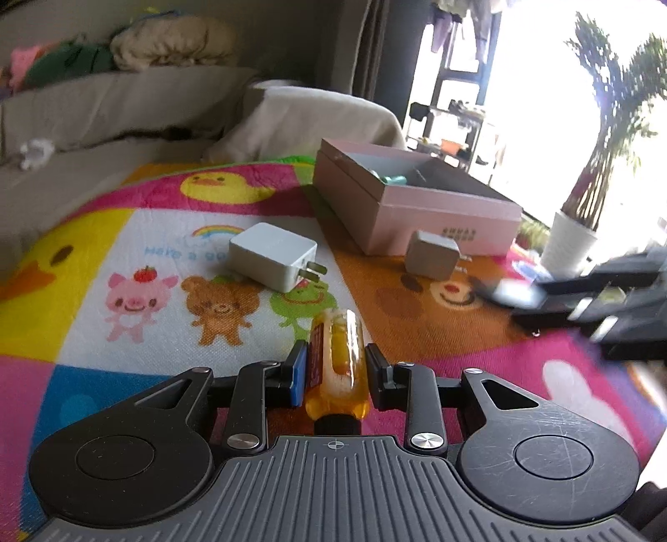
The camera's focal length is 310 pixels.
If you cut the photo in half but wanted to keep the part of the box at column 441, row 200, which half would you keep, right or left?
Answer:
right
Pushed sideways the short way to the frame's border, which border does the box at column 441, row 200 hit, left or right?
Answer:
right
